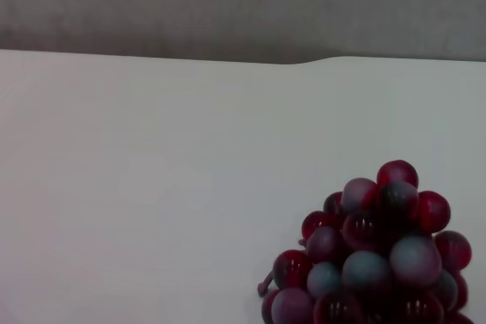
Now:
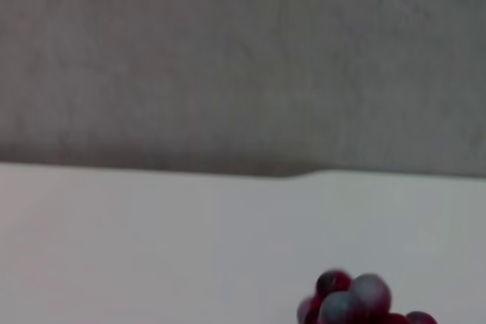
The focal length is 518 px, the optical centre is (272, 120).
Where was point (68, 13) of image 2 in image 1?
out of view
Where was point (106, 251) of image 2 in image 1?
[110, 134]
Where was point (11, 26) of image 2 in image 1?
out of view
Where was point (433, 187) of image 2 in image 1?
[445, 72]
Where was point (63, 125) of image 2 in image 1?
[57, 8]
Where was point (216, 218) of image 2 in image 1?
[221, 103]
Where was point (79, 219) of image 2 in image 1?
[81, 103]
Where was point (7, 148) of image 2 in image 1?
[2, 34]
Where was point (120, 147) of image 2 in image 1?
[119, 32]
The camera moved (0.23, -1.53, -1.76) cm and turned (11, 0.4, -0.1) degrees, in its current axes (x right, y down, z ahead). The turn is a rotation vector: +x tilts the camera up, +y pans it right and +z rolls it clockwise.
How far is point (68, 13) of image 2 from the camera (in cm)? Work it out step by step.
Same point in image 1: out of view, so can't triangulate
Depth ≈ 51.6 cm
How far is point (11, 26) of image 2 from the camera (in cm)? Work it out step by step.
Same point in image 1: out of view, so can't triangulate
Depth ≈ 53.0 cm
